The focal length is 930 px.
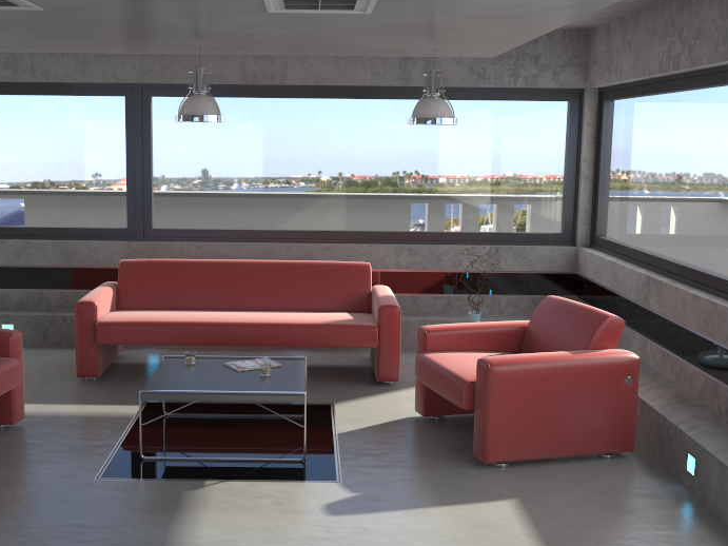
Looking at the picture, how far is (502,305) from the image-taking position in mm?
9141

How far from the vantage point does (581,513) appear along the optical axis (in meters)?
5.04

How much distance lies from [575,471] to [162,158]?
5.09 m

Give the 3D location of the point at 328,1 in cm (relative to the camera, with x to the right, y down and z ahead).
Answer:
(-19, -140, 483)

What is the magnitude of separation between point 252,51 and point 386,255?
2535mm

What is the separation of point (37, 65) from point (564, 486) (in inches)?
241

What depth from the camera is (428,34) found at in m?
6.14

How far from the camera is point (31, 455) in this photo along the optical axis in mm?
5645

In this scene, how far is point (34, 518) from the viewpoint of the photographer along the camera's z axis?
15.5ft

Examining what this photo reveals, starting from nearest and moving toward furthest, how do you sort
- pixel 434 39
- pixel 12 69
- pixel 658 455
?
pixel 658 455 → pixel 434 39 → pixel 12 69

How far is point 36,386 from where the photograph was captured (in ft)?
23.7

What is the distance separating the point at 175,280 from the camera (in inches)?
318

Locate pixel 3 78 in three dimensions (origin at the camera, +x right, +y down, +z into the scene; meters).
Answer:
(-3.37, -1.82, 8.57)

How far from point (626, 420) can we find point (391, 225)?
3.76 meters

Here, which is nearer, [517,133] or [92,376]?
[92,376]

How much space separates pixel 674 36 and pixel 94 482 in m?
4.96

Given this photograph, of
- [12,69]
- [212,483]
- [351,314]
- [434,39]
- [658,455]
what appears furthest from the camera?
[12,69]

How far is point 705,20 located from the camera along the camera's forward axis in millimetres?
6283

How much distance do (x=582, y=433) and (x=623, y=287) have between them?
2.30m

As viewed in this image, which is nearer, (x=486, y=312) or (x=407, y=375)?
(x=407, y=375)

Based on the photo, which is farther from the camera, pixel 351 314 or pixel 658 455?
pixel 351 314

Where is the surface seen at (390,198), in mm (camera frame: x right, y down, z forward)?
(251, -718, 9085)

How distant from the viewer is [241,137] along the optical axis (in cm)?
892
